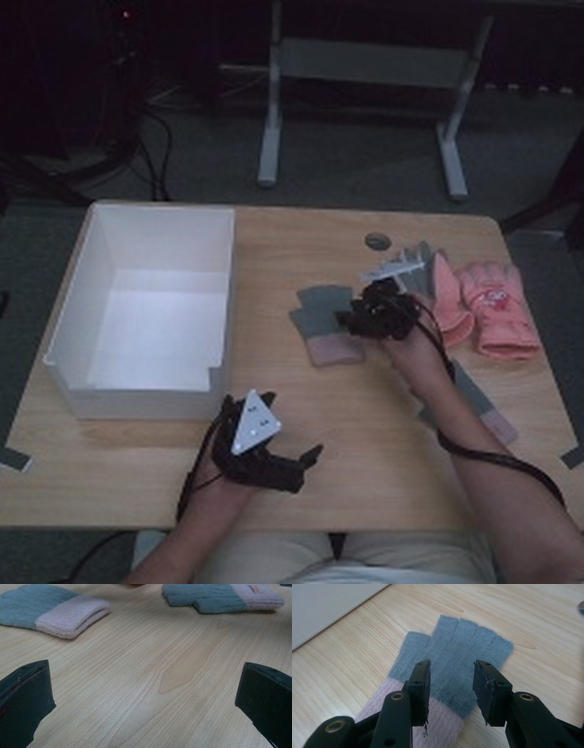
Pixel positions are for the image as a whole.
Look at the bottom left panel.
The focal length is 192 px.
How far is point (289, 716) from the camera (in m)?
0.064
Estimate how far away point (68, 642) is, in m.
0.205
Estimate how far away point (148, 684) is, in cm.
16.4
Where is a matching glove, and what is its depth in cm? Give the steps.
Position in the image: (221, 595)
Edge pixels: (162, 594), (283, 600)
Apparent span = sqrt((283 - 162)**2 + (600 - 594)**2) = 121 px
Real span ~ 16.2 cm
Depth = focal length * real span / apparent span = 192 * 16.2 / 121 = 25.7 cm
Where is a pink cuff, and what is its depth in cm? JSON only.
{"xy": [72, 616], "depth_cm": 21.9}
